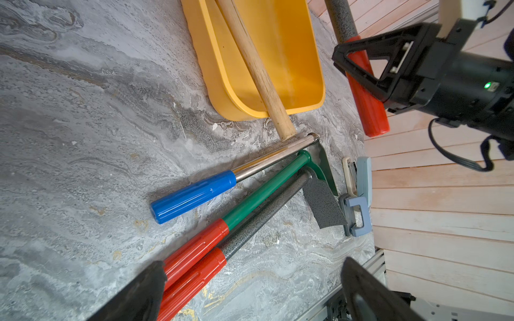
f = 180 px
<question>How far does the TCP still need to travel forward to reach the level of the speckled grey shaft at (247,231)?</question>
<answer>13.2 centimeters</answer>
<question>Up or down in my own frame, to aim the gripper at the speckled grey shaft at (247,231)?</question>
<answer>Down</answer>
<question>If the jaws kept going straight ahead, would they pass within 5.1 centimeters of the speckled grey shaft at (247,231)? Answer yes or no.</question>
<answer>No</answer>
